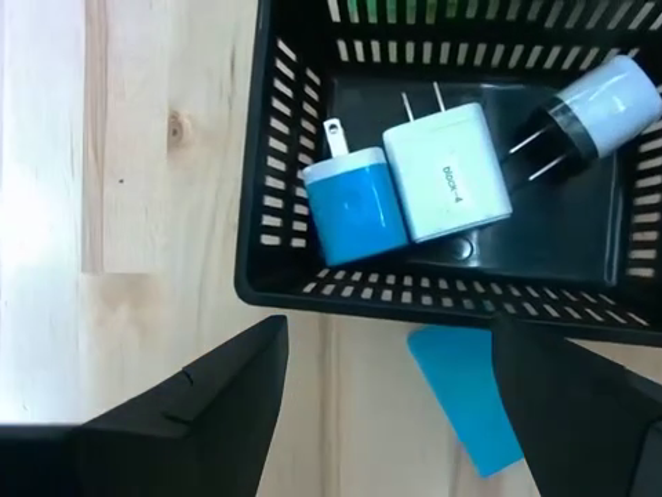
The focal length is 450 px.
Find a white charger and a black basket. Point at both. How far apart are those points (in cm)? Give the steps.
White charger: at (440, 149), depth ~ 16.2 cm
Black basket: at (621, 268), depth ~ 17.6 cm
Gap across the image ~ 8.7 cm
Depth gap = 17.6 - 16.2 = 1.4 cm
Straight-line distance = sqrt(gap across the image**2 + depth gap**2) = sqrt(8.7**2 + 1.4**2) = 8.8 cm
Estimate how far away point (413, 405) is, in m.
0.193
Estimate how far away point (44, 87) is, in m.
0.216
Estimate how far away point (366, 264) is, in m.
0.189
